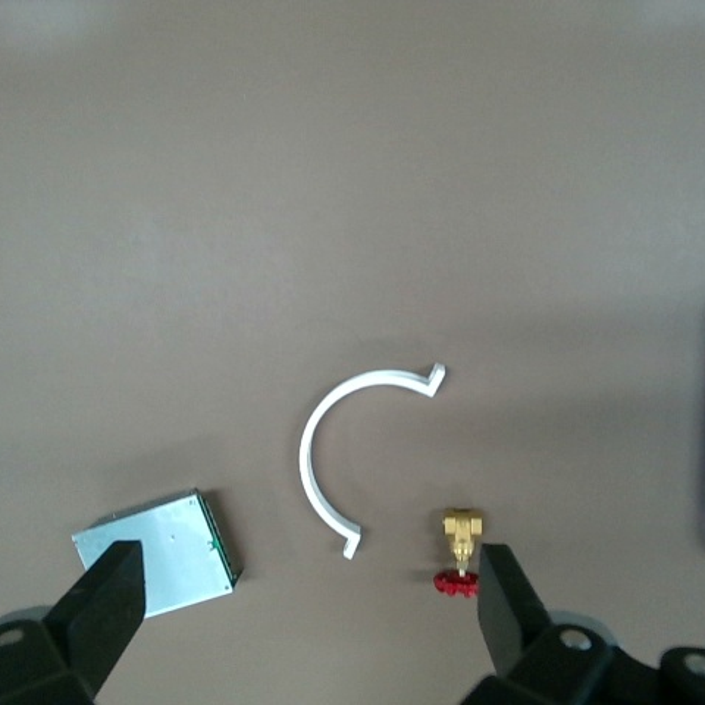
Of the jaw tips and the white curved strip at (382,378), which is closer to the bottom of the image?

the jaw tips

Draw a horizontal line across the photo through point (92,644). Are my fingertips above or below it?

above

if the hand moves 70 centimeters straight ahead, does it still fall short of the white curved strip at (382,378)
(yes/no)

no

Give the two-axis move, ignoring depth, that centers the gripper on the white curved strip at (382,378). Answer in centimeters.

4.2 to the right / 1.4 up

